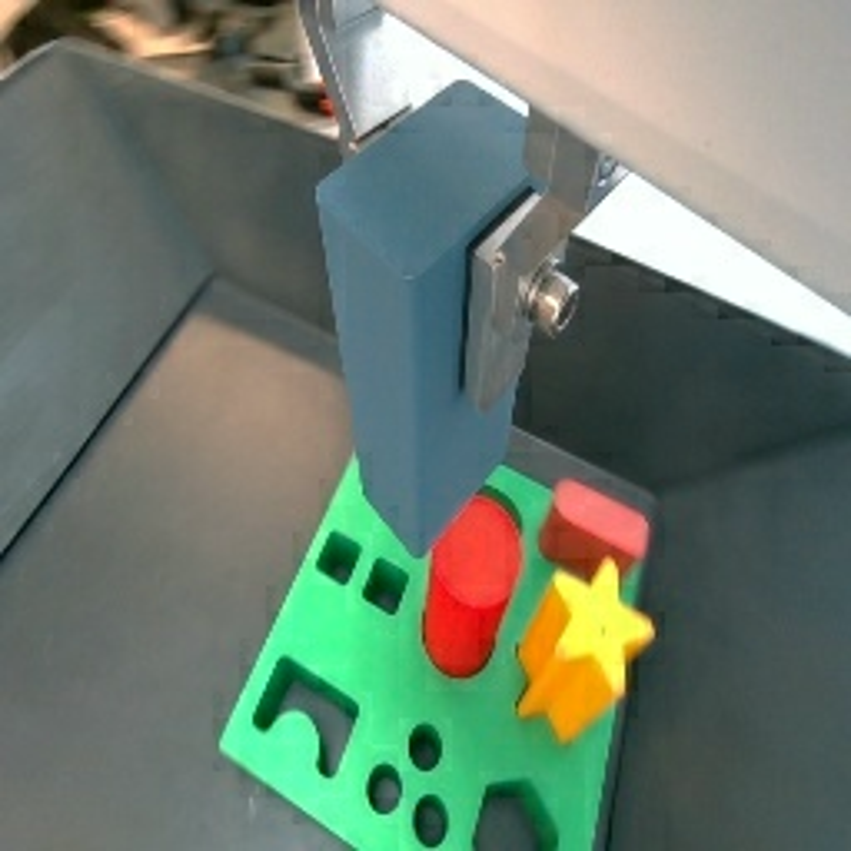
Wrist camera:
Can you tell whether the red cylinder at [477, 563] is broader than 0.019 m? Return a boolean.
true

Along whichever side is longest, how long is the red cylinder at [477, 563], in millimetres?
102 mm

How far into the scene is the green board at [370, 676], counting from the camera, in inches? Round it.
14 in

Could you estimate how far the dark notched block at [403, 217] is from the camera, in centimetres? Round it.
12 cm

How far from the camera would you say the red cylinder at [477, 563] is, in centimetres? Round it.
28 cm

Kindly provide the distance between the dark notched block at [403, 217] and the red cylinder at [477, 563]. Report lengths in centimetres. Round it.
19 cm

